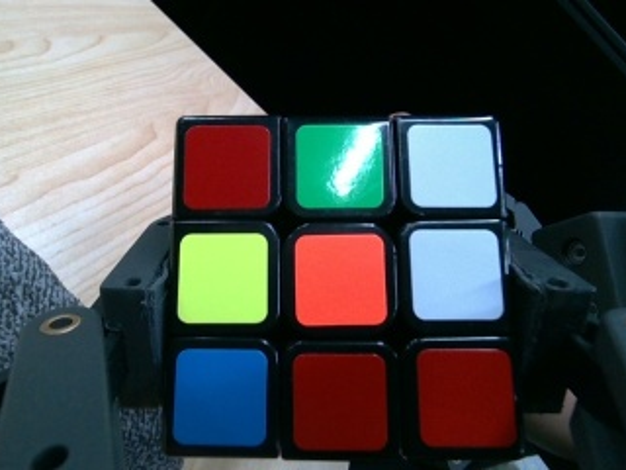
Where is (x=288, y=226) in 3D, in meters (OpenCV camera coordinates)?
(-0.005, -0.002, 0.084)

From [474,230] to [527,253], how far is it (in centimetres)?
1.4

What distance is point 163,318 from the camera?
7.9cm

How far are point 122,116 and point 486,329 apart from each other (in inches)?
12.43

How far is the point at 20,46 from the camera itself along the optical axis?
0.932 ft

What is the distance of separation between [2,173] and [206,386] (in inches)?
8.28

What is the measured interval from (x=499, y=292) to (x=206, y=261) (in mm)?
55

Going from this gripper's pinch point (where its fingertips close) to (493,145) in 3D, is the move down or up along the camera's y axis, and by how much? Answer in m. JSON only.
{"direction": "up", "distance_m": 0.024}

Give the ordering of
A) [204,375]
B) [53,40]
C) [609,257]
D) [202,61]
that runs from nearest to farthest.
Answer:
[204,375] → [609,257] → [53,40] → [202,61]

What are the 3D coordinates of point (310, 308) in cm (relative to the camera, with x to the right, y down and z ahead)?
(-0.1, 1.4, 8.1)

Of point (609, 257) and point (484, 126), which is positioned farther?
point (609, 257)

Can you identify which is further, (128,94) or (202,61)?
(202,61)

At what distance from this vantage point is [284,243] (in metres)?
0.08

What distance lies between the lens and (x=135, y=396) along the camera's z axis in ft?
0.25

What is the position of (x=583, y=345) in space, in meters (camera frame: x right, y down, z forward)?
(0.044, 0.018, 0.072)

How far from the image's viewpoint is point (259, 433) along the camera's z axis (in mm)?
77

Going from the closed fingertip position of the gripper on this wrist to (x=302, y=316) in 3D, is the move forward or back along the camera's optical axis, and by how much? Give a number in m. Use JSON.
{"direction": "back", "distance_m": 0.033}

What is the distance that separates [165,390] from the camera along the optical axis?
77mm

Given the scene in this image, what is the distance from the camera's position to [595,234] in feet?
0.44

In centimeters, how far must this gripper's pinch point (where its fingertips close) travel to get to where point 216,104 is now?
36.8

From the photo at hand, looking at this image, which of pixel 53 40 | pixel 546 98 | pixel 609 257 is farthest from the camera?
pixel 546 98

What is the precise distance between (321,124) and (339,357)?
44mm

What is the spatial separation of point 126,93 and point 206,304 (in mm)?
319

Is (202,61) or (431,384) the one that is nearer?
(431,384)

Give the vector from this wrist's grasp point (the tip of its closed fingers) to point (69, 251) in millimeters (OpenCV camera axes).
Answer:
(-130, 1, 102)

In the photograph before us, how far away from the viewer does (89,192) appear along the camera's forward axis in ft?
0.82

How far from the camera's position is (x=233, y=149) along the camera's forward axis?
0.08m
